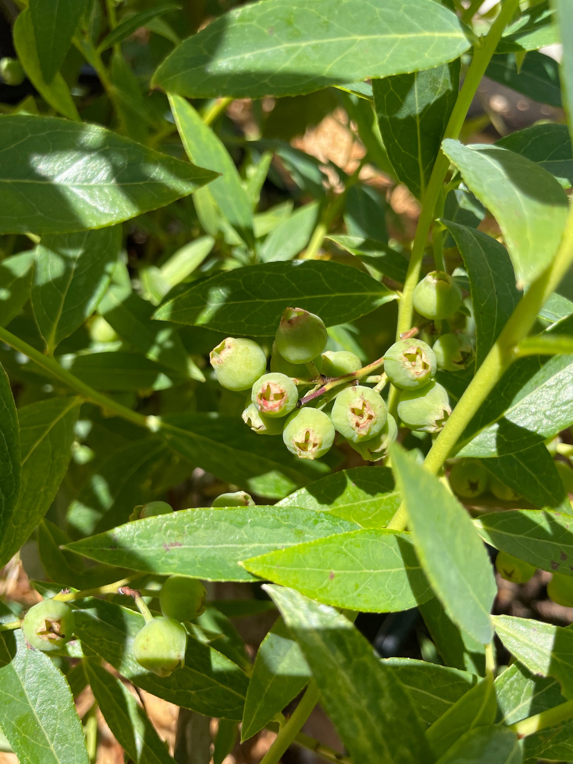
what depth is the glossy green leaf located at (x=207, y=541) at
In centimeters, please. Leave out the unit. 18.0
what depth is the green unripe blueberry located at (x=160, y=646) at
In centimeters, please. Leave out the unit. 18.4
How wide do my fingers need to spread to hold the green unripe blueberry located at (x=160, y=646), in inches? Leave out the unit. 0.4
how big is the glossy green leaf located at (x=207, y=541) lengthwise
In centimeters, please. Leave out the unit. 5.4
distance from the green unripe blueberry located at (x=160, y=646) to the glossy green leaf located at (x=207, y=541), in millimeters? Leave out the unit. 23
